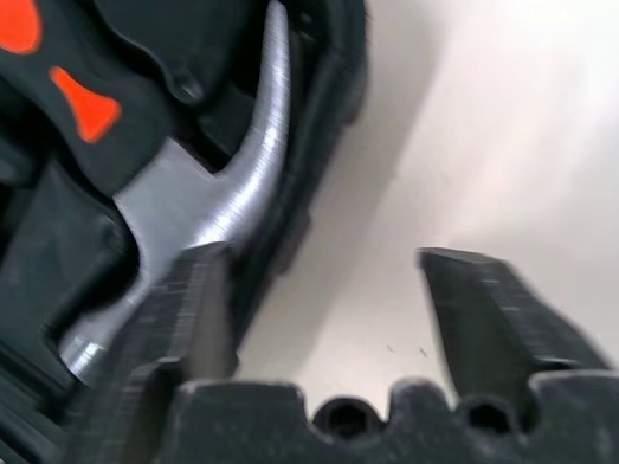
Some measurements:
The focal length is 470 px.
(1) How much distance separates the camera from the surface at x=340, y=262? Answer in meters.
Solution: 0.122
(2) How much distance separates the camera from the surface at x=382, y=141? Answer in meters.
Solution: 0.123
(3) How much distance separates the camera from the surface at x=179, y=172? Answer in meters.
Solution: 0.111
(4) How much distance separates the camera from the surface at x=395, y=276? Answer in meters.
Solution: 0.120
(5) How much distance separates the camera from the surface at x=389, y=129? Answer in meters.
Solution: 0.123
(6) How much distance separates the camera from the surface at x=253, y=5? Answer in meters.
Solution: 0.115
